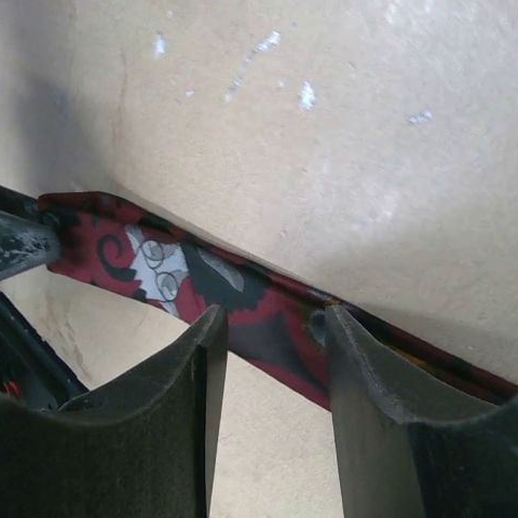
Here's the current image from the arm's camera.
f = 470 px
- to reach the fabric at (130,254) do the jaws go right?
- no
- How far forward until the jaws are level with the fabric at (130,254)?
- approximately 5 cm
